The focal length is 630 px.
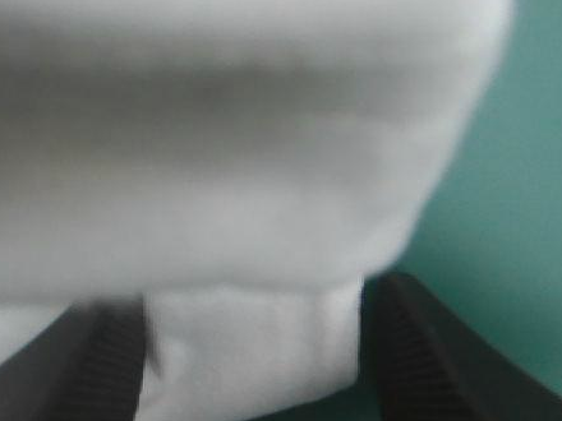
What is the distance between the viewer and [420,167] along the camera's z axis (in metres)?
0.13

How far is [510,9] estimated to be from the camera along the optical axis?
0.403 feet

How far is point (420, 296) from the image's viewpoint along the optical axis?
4.30 inches

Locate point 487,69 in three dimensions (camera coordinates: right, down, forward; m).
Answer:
(0.040, -0.028, 0.124)

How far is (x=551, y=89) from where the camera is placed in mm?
124

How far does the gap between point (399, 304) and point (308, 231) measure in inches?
0.99

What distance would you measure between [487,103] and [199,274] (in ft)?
0.21

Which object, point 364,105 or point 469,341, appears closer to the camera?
point 469,341

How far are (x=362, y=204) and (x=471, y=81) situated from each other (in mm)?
32

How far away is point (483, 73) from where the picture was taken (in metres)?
0.12

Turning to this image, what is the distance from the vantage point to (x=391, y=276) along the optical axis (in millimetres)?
118

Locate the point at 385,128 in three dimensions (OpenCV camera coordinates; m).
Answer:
(0.020, -0.016, 0.124)

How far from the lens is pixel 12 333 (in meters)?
0.13

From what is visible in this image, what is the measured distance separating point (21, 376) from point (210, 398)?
0.05 meters

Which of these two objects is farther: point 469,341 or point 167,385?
point 167,385

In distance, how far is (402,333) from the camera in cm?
10.5

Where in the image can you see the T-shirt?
(166, 103)

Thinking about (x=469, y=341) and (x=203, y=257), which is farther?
(x=203, y=257)
